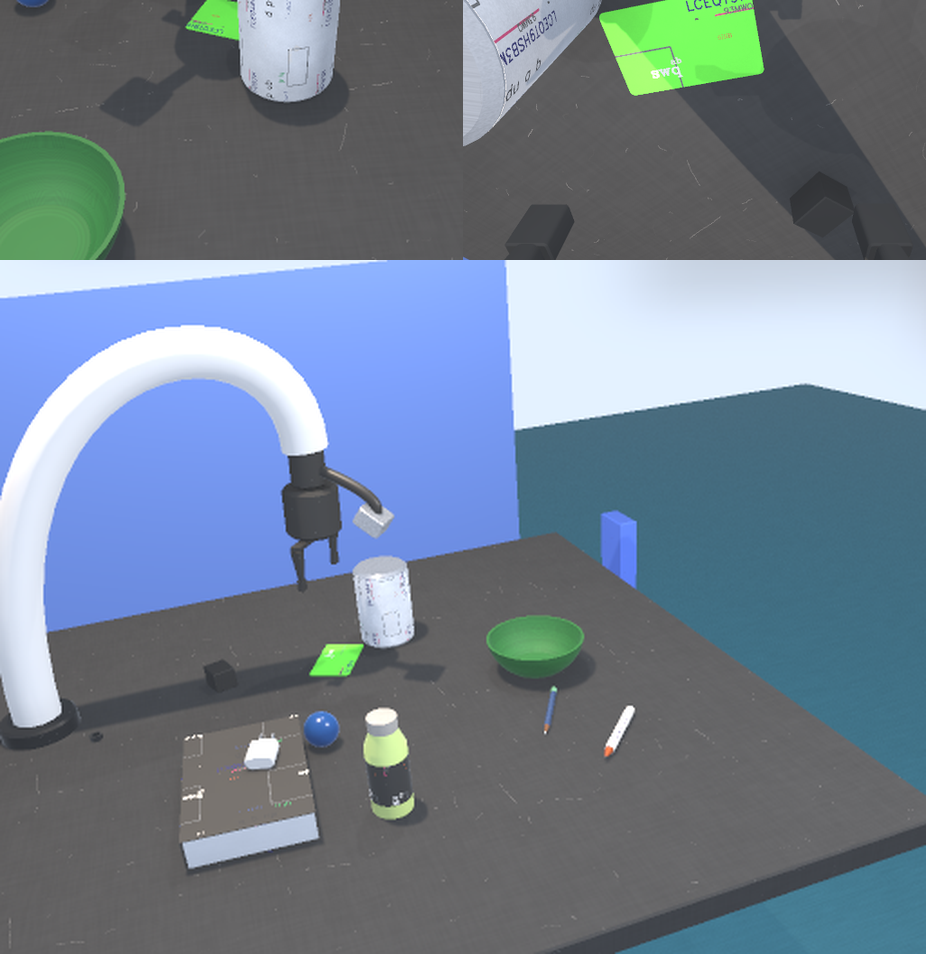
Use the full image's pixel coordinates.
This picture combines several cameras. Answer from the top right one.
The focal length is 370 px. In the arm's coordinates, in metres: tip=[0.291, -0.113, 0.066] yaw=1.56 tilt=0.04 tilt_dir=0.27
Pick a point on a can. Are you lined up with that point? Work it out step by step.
Can: pixel (510, 33)
Where the gripper would land: (725, 33)
Offset right in the image ~ -0.061 m
Offset up in the image ~ 0.039 m
Image right, in the arm's axes = (cos(yaw), sin(yaw)) = (cos(1.56), sin(1.56)) = (0.011, 1.000)
Image up, in the arm's axes = (-sin(yaw), cos(yaw)) = (-1.000, 0.011)
Move = offset right * image right + offset up * image up = -0.061 * (0.011, 1.000) + 0.039 * (-1.000, 0.011) = (-0.040, -0.061) m
Goal = tip + move = (0.291, -0.113) + (-0.040, -0.061) = (0.251, -0.174) m
Length of the move = sqrt((-0.040)**2 + (-0.061)**2) = 0.073 m
Lined up (within 0.02 m)? 0.073 >= 0.02, so no
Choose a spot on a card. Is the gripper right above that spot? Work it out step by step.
Card: pixel (686, 40)
Where the gripper would land: (725, 33)
Offset right in the image ~ -0.023 m
Offset up in the image ~ -0.003 m
Image right, in the arm's axes = (cos(yaw), sin(yaw)) = (cos(1.56), sin(1.56)) = (0.011, 1.000)
Image up, in the arm's axes = (-sin(yaw), cos(yaw)) = (-1.000, 0.011)
Move = offset right * image right + offset up * image up = -0.023 * (0.011, 1.000) + (-0.003) * (-1.000, 0.011) = (0.003, -0.023) m
Goal = tip + move = (0.291, -0.113) + (0.003, -0.023) = (0.294, -0.136) m
Length of the move = sqrt(0.003**2 + (-0.023)**2) = 0.023 m
Lined up (within 0.02 m)? 0.023 >= 0.02, so no
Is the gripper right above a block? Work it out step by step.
Block: pixel (821, 205)
Where the gripper would land: (725, 33)
Offset right in the image ~ 0.063 m
Offset up in the image ~ -0.115 m
Image right, in the arm's axes = (cos(yaw), sin(yaw)) = (cos(1.56), sin(1.56)) = (0.011, 1.000)
Image up, in the arm's axes = (-sin(yaw), cos(yaw)) = (-1.000, 0.011)
Move = offset right * image right + offset up * image up = 0.063 * (0.011, 1.000) + (-0.115) * (-1.000, 0.011) = (0.116, 0.062) m
Goal = tip + move = (0.291, -0.113) + (0.116, 0.062) = (0.407, -0.051) m
Length of the move = sqrt(0.116**2 + 0.062**2) = 0.132 m
Lined up (within 0.02 m)? 0.132 >= 0.02, so no
